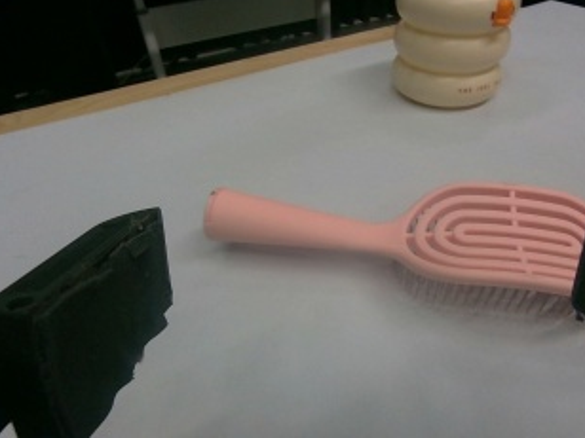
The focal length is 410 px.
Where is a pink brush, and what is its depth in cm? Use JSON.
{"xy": [492, 234], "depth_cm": 21.0}
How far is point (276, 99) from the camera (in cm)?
40.2
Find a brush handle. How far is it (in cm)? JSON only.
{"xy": [247, 219], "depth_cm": 22.4}
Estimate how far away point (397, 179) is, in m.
0.30
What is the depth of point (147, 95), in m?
0.46
